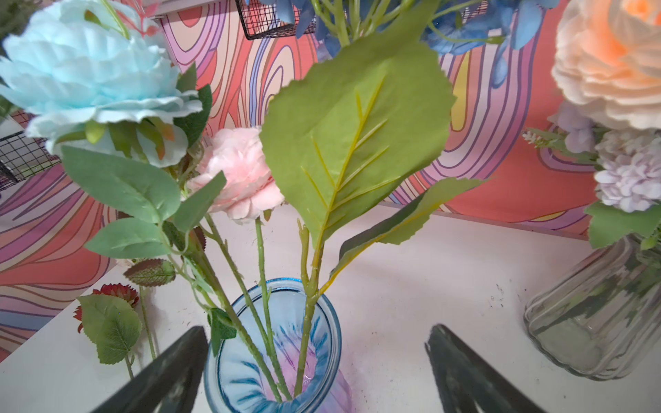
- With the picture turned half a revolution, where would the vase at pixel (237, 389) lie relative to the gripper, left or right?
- Right
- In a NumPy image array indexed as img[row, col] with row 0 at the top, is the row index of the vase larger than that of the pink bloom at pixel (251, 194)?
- Yes
